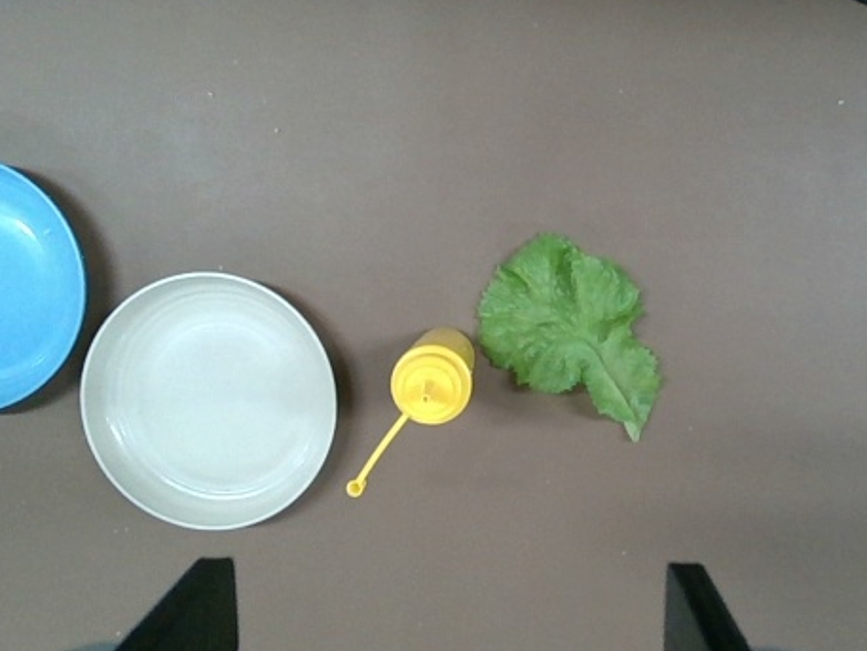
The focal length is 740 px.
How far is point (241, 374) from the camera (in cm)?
57.3
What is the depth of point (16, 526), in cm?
59.2
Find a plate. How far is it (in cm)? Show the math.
Position in the image: (207, 390)
Opposite edges: (208, 274), (208, 528)
Size in the image = 528 - 274 = 254 px
Real size: about 19.7 cm
Distance = focal length * real size / size in the image = 740 * 19.7 / 254 = 57.4 cm
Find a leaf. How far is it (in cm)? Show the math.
Position in the image: (562, 308)
Opposite edges: (490, 284), (658, 368)
Size in the image = sqrt((658 - 490)^2 + (368 - 284)^2) = 188 px
Real size: about 14.4 cm
Distance = focal length * real size / size in the image = 740 * 14.4 / 188 = 56.7 cm
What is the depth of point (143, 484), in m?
0.569
